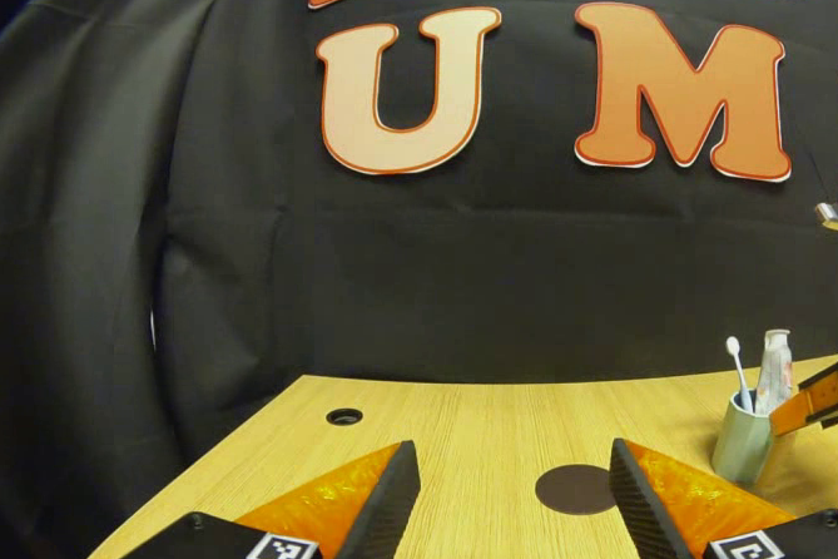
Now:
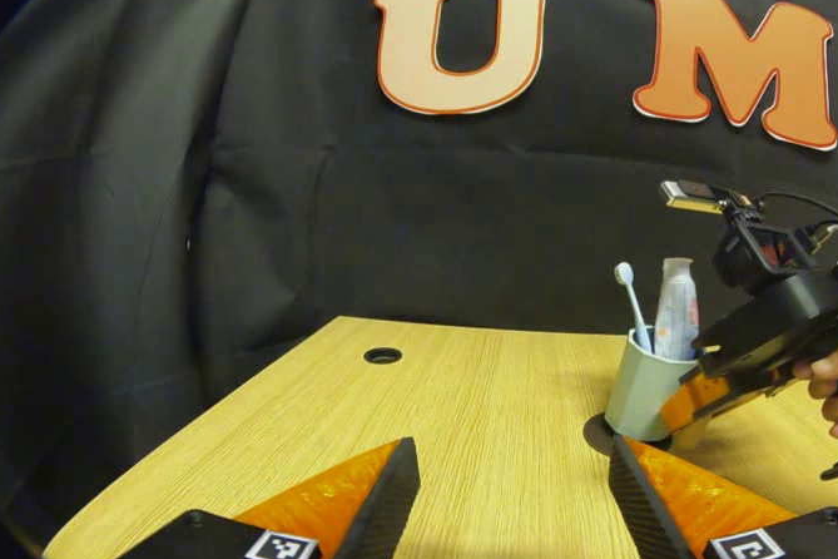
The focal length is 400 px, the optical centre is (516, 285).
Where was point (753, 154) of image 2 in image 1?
[702, 194]
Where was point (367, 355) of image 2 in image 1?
[329, 416]
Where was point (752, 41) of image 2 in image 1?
[698, 73]
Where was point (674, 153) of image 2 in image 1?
[620, 201]
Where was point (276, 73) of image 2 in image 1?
[225, 133]
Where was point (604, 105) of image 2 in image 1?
[546, 156]
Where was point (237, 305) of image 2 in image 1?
[203, 369]
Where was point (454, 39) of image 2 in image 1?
[394, 93]
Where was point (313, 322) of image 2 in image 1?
[279, 382]
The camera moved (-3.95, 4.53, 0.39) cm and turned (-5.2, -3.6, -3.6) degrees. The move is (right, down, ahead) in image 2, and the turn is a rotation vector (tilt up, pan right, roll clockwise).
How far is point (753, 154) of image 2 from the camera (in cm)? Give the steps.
Match in image 1: (702, 194)
Lens distortion: too large to triangulate
Depth ≈ 57.1 cm
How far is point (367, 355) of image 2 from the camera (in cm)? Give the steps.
Match in image 1: (329, 416)
Lens distortion: too large to triangulate
Depth ≈ 61.1 cm
